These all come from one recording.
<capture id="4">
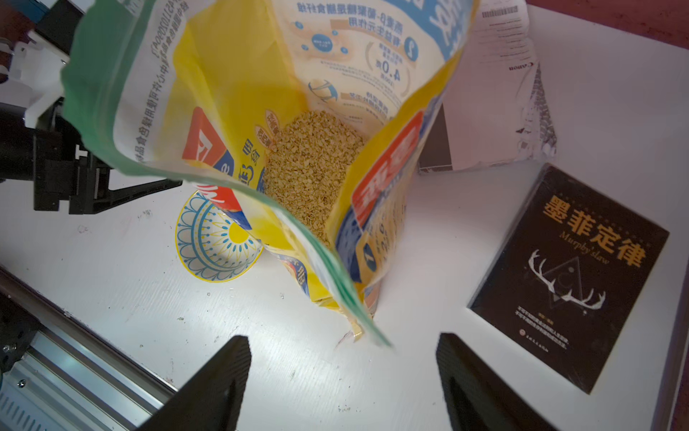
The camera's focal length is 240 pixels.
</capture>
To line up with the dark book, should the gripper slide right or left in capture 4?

right

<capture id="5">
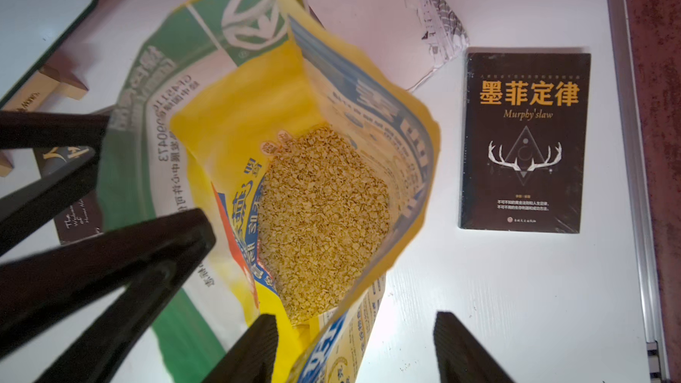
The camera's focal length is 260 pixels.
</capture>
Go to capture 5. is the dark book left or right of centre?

right

